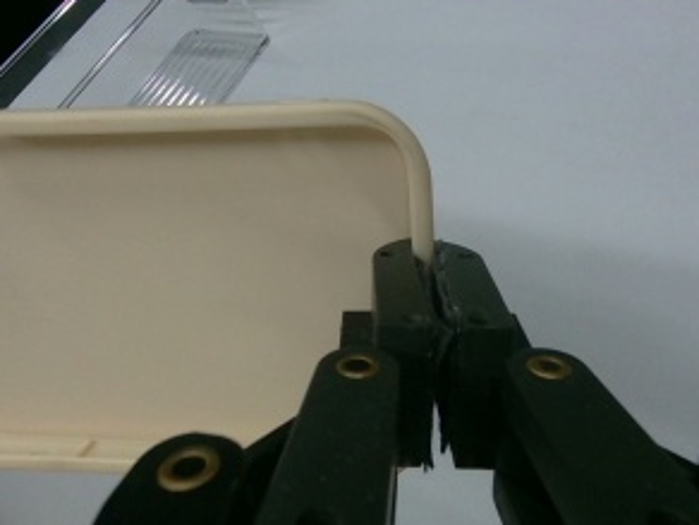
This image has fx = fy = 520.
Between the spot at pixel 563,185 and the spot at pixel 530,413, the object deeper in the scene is the spot at pixel 563,185.
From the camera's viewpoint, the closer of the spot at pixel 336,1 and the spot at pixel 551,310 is the spot at pixel 551,310.
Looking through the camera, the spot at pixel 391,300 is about 8.7 cm away.
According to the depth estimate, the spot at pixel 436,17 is 30.1 cm from the camera.
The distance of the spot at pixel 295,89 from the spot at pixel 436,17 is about 9.4 cm.
